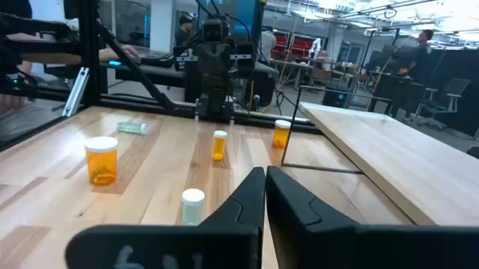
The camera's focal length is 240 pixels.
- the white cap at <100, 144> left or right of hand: left
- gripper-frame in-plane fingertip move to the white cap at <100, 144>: left by 0.225 metres and down by 0.084 metres
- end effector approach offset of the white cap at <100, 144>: 0.236 metres
